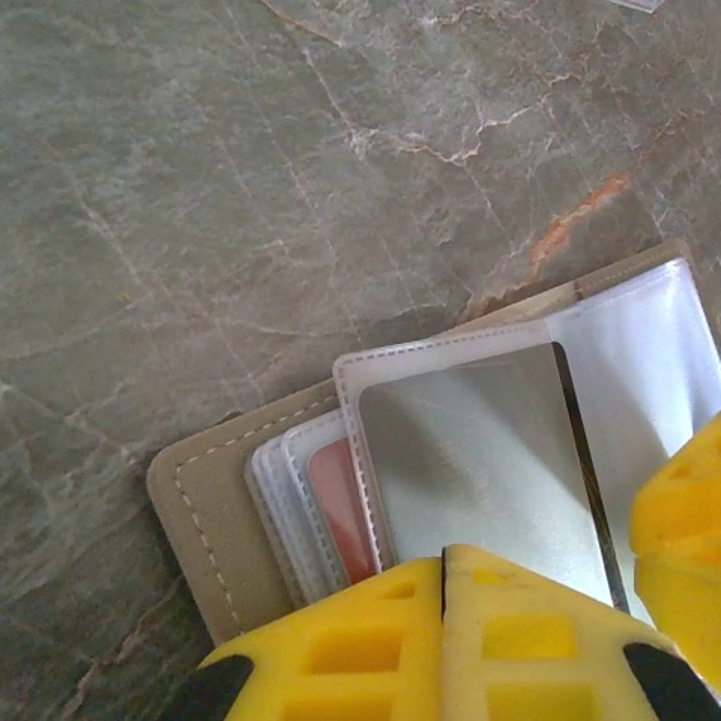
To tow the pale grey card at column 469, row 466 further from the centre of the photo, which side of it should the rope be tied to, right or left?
right
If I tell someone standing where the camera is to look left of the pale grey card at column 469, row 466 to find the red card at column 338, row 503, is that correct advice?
yes
